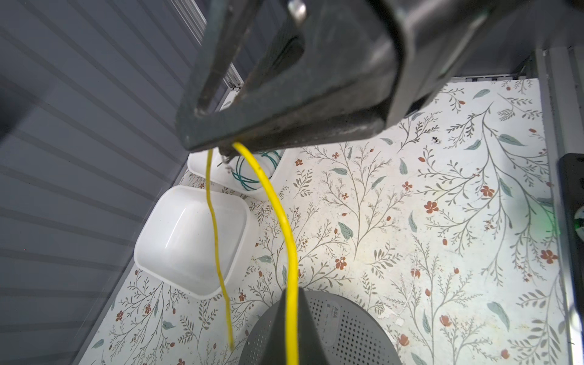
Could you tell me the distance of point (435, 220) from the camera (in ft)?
1.021

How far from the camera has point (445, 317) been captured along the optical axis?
0.262 meters

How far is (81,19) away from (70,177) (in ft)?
0.907

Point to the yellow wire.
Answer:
[283, 217]

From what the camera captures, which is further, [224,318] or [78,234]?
[78,234]

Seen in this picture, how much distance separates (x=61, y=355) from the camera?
1.395 feet

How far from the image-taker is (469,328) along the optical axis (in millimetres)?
250

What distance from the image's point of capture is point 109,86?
0.426 meters

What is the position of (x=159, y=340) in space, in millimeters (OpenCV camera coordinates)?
(-245, 272, 377)

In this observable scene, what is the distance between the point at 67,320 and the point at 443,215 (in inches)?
29.17

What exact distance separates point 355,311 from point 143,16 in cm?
67.4

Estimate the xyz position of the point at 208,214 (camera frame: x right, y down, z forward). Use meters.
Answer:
(-0.190, 0.068, 0.463)

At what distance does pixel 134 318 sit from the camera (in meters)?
0.415

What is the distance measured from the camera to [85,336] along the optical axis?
457 mm

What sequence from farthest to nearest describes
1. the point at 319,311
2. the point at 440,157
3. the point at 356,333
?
1. the point at 440,157
2. the point at 319,311
3. the point at 356,333

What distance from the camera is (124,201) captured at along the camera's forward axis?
0.484 metres

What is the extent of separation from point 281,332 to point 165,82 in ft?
2.048

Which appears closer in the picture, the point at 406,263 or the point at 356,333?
the point at 356,333
